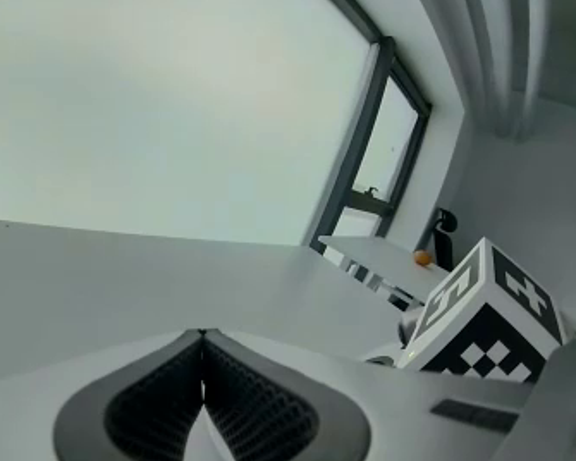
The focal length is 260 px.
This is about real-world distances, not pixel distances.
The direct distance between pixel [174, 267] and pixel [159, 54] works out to 60 centimeters.
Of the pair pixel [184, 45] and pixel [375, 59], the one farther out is pixel [375, 59].
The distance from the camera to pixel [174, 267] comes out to 37 centimeters.
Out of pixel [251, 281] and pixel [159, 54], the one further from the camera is pixel [159, 54].
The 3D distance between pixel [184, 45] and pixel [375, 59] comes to 101 centimeters.
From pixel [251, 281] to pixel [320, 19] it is 107 centimeters.
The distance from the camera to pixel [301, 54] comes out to 91 centimeters.
